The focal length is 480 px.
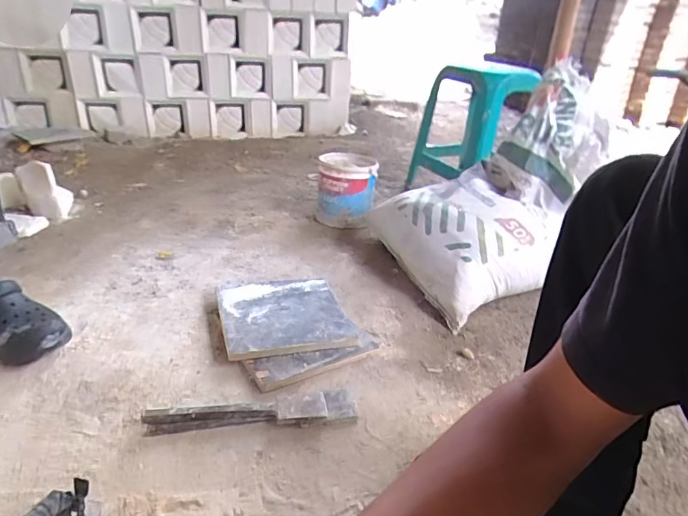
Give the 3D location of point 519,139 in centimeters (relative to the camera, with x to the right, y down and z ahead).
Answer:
(40.2, -27.2, 110.1)

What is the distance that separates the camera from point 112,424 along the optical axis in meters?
0.73

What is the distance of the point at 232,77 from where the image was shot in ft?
7.17

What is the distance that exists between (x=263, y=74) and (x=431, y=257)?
1746mm

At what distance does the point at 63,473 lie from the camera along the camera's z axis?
25.58 inches

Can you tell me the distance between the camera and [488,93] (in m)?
1.56

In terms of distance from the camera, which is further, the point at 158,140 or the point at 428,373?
the point at 158,140

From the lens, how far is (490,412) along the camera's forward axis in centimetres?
35.0

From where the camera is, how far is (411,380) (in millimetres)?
877

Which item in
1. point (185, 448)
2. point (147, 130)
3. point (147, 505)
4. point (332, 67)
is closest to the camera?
point (147, 505)

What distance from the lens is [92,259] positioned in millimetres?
1103

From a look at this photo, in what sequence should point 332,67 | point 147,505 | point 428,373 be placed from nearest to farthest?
point 147,505 → point 428,373 → point 332,67

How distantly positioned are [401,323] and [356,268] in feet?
0.77

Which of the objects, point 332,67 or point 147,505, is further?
point 332,67

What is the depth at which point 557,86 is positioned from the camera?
110.6cm

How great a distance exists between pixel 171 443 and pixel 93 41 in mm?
1545

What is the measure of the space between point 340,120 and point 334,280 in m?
1.85

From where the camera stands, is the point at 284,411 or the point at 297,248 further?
the point at 297,248

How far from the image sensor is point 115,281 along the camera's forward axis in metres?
1.05

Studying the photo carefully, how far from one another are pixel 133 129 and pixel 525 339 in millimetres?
1759

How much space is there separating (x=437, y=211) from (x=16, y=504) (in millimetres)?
916

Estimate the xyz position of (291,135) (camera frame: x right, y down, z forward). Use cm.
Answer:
(-27.7, -64.9, 253.7)

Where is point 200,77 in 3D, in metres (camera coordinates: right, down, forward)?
(-0.633, -0.795, 2.109)
